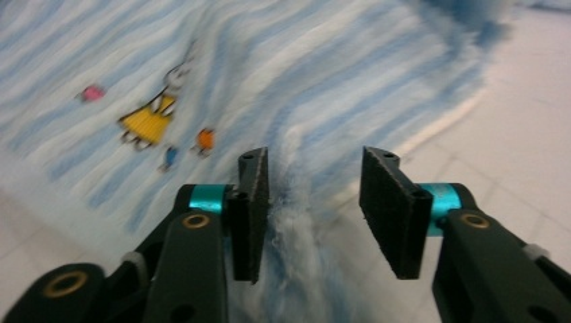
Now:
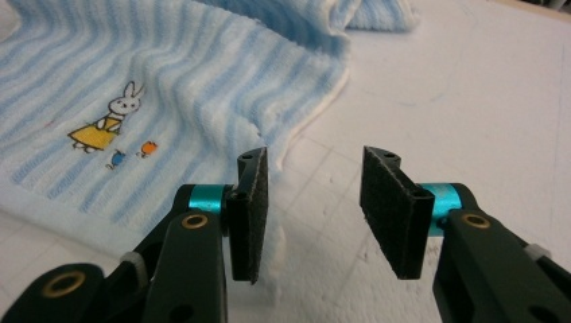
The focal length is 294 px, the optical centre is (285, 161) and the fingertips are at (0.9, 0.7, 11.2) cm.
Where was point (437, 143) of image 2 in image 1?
out of view
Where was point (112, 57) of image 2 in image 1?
[181, 16]
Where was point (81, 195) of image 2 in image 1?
[128, 207]
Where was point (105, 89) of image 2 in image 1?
[166, 59]
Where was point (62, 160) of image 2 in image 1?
[110, 158]
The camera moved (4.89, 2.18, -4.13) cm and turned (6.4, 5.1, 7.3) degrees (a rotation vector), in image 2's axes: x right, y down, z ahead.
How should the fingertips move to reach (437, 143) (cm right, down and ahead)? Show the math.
Same point in image 1: out of view, so can't triangulate
Depth by eye ≈ 17.5 cm
Right of the camera = (x - centre x) * depth / focal length = (437 - 285) * 17.5 / 294 = 9.0 cm
Down from the camera = (y - centre y) * depth / focal length = (143 - 161) * 17.5 / 294 = -1.1 cm
Offset = (right, down, depth) - fingertips = (9.0, -1.1, 17.5) - (0.9, 0.7, 11.2) = (8.1, -1.8, 6.3) cm
Would the fingertips close on that exact spot? no
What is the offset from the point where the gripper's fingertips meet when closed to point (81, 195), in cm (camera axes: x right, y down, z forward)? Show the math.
Same point in image 1: (128, 207)
Lens distortion: small
With the camera's turn undone = (128, 207) rotated by (-6.4, -5.1, -7.3) degrees = (97, 268)
Shift in y = 268 - 195 = 73 px
Pixels from centre = 268 - 161 = 107 px
Depth = (focal length * move down - pixels from centre * move ahead) / shift = (294 * 2.18 - 107 * (-4.13)) / 73 = (640.92 - (-441.91)) / 73 = 1082.83 / 73 = 14.8 cm
Right of the camera ≈ -10.4 cm
Down from the camera ≈ 1.8 cm
Offset = (right, down, depth) - fingertips = (-10.4, 1.8, 14.8) - (0.9, 0.7, 11.2) = (-11.3, 1.1, 3.6) cm
Would the fingertips close on that exact spot? no
